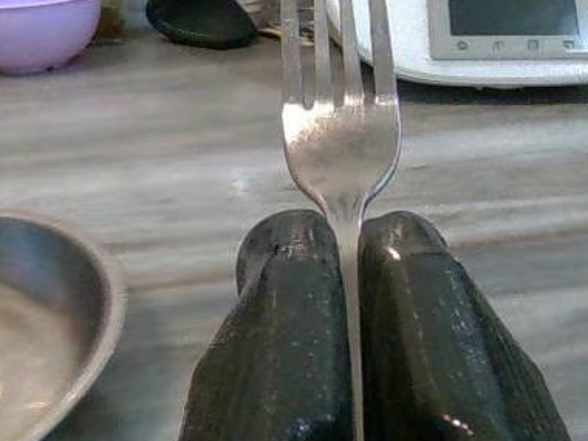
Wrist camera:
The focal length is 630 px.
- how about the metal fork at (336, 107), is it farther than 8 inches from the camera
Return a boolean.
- false
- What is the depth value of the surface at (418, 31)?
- about 17.3 inches
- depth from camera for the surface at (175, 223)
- about 11.8 inches
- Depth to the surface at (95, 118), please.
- about 17.1 inches
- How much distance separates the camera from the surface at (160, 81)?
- about 20.2 inches
